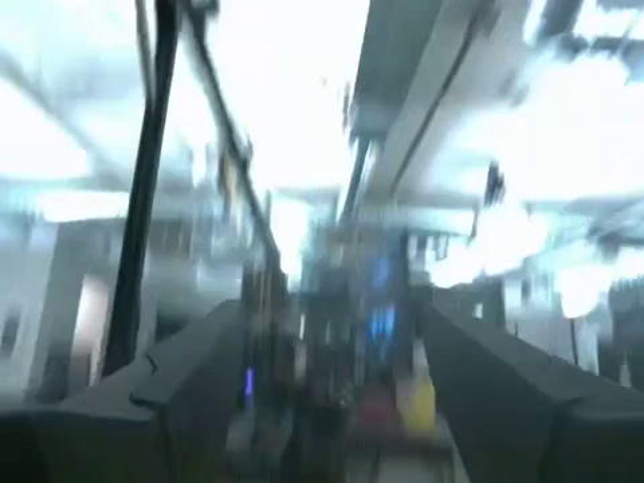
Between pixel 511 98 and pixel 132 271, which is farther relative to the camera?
pixel 511 98

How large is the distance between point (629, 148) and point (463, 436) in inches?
126.37

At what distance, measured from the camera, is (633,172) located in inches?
113.88

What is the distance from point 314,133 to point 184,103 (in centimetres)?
78.4

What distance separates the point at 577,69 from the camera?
7.094ft

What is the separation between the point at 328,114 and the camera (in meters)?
2.53

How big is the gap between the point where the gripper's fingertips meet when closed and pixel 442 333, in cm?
2.5

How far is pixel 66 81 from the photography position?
7.427ft

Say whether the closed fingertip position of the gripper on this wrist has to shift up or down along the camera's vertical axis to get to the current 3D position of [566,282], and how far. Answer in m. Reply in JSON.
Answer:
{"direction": "down", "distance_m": 0.335}

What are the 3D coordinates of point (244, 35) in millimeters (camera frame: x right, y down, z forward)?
(-365, -969, 2023)

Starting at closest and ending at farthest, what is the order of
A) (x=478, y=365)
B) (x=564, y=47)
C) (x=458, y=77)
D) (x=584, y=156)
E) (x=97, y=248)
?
(x=478, y=365) < (x=564, y=47) < (x=458, y=77) < (x=584, y=156) < (x=97, y=248)

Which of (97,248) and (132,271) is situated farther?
(97,248)

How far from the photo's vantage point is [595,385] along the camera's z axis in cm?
6.6

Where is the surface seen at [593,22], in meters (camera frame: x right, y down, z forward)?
(1.166, -0.943, 1.921)

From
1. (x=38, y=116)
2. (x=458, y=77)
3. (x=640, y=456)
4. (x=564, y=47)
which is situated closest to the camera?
(x=640, y=456)

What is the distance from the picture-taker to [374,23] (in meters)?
1.99

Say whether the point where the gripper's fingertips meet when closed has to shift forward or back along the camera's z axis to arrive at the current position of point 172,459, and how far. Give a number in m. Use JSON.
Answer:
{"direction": "back", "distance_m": 0.050}

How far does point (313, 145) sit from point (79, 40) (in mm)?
1391

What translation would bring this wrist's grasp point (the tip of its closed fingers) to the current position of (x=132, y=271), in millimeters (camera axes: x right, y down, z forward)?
(-335, 34, 628)

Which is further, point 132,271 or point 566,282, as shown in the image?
point 566,282

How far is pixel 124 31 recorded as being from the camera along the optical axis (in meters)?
2.00

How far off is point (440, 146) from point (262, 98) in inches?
45.24

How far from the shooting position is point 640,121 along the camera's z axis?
2.47 metres

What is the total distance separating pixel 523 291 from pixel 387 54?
2.54 meters

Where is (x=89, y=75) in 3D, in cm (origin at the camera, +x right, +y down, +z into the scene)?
(-124.0, -88.3, 223.4)

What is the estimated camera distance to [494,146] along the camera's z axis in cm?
275.1

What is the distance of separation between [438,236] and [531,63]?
5.505ft
